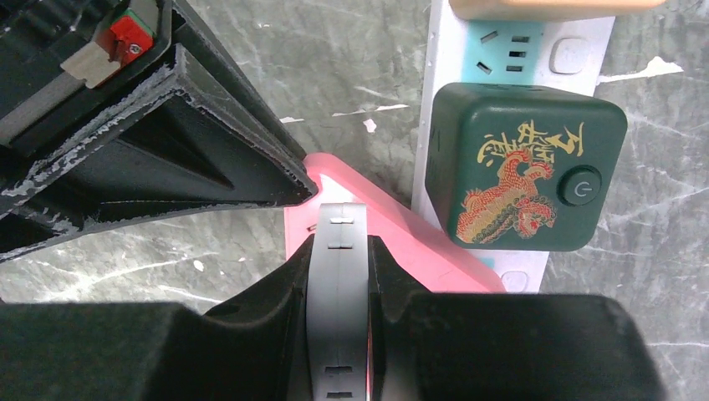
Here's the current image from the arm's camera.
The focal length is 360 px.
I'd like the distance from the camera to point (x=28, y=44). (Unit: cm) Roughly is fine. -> Around 7 centimetres.
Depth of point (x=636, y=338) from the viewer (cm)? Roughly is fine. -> Around 3 centimetres.
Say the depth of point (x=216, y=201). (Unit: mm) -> Around 136 millimetres.
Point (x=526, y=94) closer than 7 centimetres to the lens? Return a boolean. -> False
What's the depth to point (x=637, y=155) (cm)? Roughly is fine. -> Around 22 centimetres.
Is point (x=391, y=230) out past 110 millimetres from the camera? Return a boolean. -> True
